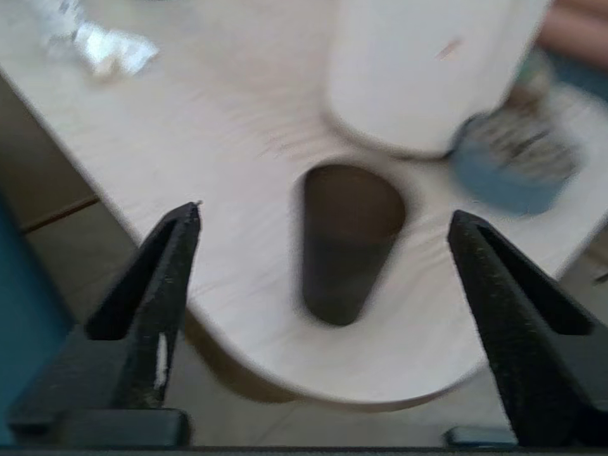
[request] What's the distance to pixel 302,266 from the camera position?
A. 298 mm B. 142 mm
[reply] A.
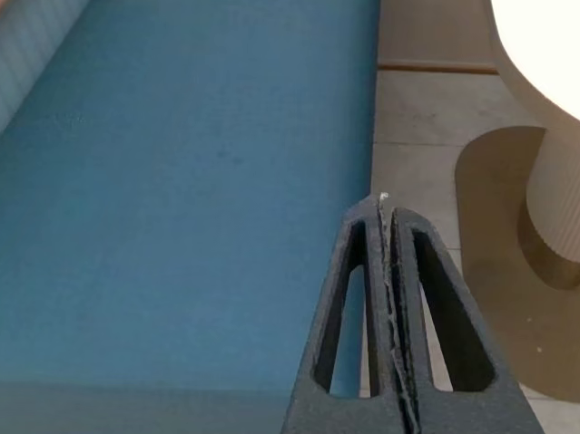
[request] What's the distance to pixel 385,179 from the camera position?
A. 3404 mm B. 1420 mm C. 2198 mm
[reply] B.
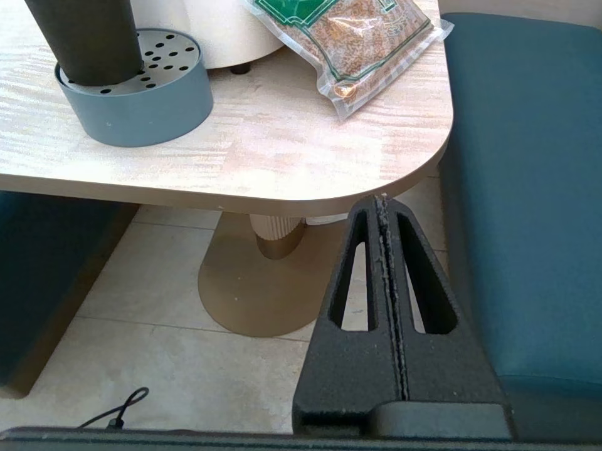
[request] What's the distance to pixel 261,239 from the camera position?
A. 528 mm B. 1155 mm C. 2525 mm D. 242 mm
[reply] B.
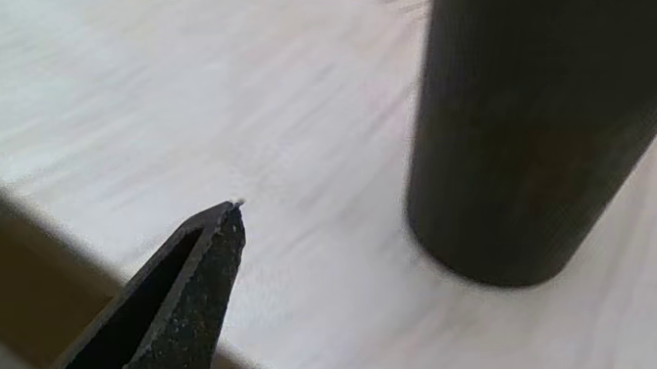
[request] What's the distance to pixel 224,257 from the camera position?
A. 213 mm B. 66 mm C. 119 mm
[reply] C.
